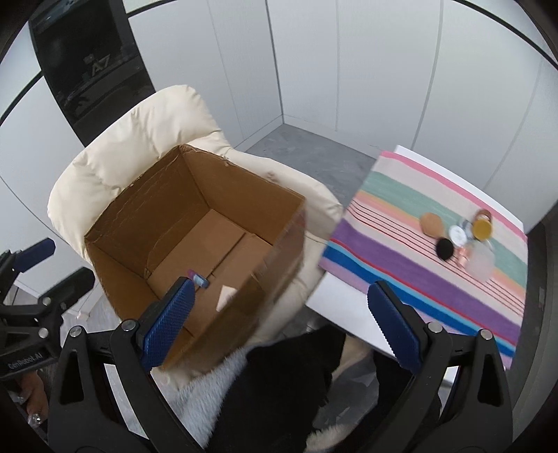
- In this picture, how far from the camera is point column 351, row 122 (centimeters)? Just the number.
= 107.5
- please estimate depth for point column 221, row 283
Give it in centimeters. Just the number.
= 42.8
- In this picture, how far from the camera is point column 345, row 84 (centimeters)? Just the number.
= 91.3
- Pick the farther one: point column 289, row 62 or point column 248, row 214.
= point column 289, row 62
